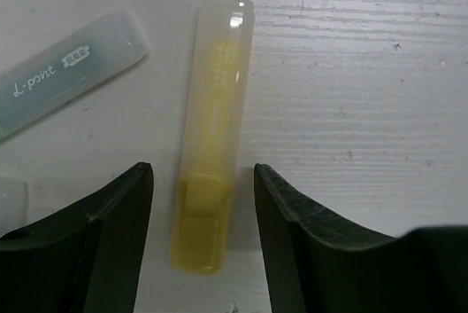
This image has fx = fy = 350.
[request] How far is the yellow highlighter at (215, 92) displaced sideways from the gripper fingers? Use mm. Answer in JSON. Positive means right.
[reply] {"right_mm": 6}
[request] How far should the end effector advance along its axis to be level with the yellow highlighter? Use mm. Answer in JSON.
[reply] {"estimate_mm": 22}
